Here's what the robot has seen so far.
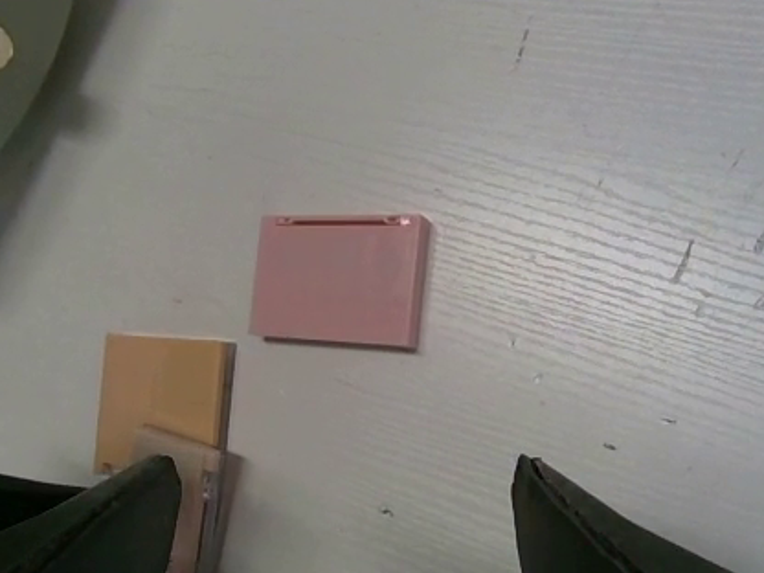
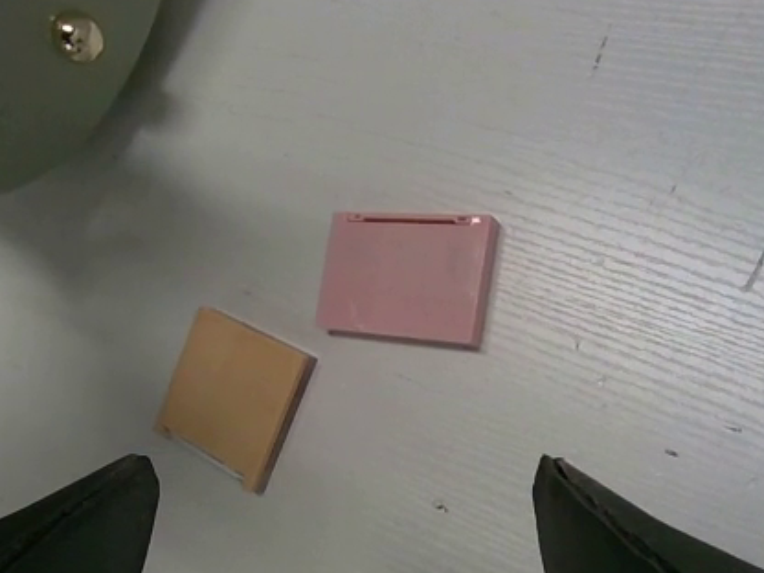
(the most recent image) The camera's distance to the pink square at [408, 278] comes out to 29.6 centimetres.
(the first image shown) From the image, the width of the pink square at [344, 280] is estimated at 5.2 centimetres.
